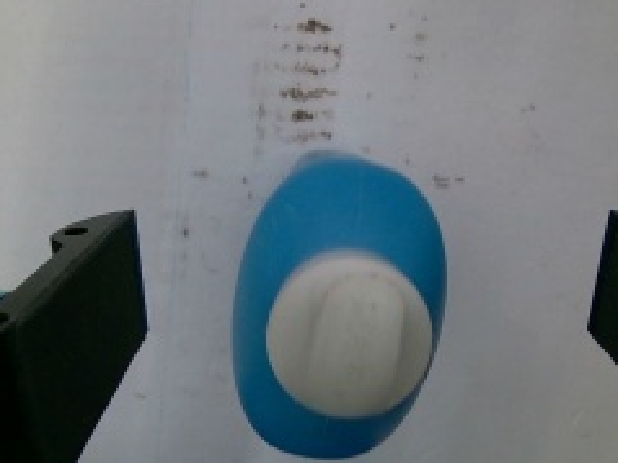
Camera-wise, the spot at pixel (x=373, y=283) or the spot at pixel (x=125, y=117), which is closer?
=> The spot at pixel (x=373, y=283).
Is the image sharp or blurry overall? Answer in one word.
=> Blurry
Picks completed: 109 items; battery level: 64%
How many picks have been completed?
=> 109 items
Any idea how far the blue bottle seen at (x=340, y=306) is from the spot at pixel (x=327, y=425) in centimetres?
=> 3.8 cm.
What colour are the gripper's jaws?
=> The gripper's jaws are black.
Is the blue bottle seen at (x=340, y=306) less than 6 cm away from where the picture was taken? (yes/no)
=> No.
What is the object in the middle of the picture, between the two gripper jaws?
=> A bottle with a cap
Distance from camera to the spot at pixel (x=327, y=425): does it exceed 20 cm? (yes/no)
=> No.
